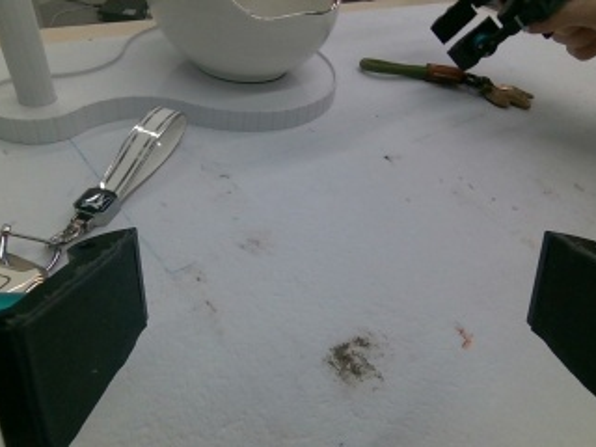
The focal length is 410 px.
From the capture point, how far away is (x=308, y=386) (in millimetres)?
155

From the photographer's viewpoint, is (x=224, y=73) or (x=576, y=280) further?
(x=224, y=73)

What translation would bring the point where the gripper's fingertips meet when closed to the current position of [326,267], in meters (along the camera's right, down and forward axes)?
(0.005, 0.014, 0.087)

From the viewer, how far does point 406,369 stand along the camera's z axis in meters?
0.17

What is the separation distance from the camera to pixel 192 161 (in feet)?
0.80

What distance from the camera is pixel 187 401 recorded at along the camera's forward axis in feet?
0.47

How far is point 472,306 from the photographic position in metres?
0.20

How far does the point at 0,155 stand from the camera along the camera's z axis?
219mm

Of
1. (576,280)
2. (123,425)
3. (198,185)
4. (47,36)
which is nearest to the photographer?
(576,280)

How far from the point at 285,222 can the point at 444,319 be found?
0.09 meters

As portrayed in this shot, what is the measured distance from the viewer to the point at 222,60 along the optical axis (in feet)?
0.88

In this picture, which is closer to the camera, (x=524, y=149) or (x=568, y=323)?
(x=568, y=323)

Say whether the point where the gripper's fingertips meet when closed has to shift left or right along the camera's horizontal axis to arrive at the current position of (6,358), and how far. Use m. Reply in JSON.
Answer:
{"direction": "left", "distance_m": 0.048}

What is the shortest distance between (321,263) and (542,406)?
0.11 meters

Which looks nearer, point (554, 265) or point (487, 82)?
point (554, 265)

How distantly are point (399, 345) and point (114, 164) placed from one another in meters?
0.17

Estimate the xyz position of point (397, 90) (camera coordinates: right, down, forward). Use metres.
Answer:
(0.090, -0.121, 0.366)

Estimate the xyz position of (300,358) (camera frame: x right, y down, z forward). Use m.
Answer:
(0.001, 0.054, 0.163)

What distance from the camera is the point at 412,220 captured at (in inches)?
9.29

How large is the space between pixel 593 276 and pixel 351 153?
21.0cm

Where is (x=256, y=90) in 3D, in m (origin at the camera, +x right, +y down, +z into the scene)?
(-0.030, -0.096, 0.292)

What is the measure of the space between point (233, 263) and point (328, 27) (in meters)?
0.18

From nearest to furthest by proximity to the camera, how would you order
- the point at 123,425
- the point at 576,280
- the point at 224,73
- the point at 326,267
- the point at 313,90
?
1. the point at 576,280
2. the point at 123,425
3. the point at 326,267
4. the point at 224,73
5. the point at 313,90

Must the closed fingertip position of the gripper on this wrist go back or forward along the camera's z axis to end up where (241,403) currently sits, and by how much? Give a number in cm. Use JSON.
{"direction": "forward", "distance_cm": 3.3}

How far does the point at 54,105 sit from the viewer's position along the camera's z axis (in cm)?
23.8

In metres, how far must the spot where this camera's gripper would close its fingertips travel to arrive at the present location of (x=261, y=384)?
0.07

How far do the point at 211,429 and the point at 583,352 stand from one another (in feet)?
0.38
